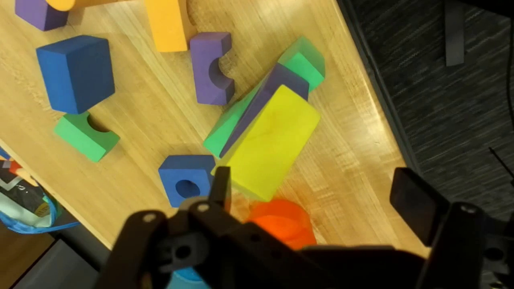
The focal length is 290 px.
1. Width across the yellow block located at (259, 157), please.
38 mm
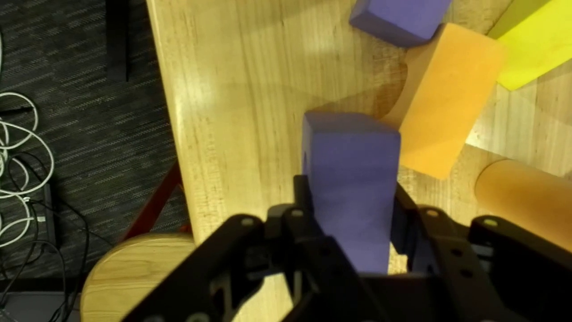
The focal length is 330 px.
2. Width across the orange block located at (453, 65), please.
42 mm
